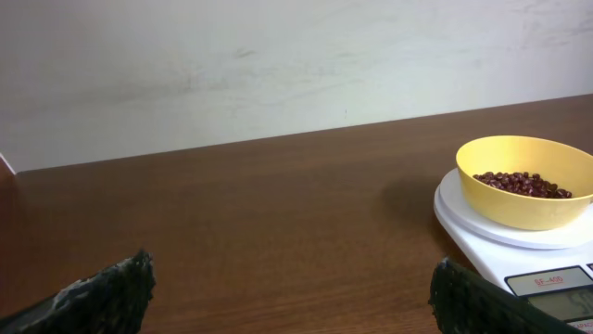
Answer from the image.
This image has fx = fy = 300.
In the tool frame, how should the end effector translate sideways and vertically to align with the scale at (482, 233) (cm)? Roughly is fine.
right 18 cm, down 11 cm
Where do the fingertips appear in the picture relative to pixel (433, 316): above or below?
above
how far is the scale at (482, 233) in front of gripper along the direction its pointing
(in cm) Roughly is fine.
16 cm
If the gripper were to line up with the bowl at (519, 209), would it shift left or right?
right
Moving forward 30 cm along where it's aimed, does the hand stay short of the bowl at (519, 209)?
nope
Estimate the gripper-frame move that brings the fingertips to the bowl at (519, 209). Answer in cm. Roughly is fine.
right 19 cm, down 7 cm, forward 15 cm
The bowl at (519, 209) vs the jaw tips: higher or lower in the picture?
higher
